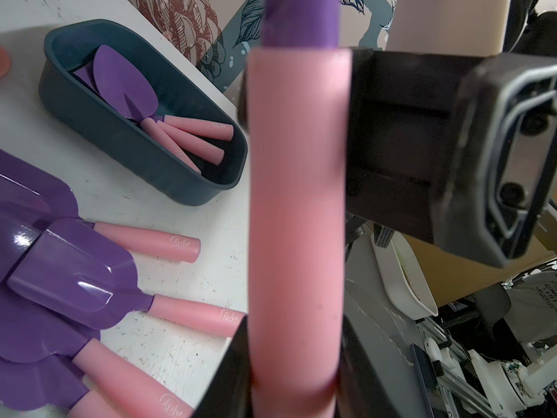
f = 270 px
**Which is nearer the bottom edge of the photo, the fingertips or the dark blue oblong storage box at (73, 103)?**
the fingertips

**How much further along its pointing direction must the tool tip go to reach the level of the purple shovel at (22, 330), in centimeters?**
5.0

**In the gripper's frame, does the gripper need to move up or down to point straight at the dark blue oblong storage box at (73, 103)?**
up

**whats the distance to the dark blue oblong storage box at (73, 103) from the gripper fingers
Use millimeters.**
307

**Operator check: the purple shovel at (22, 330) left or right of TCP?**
left

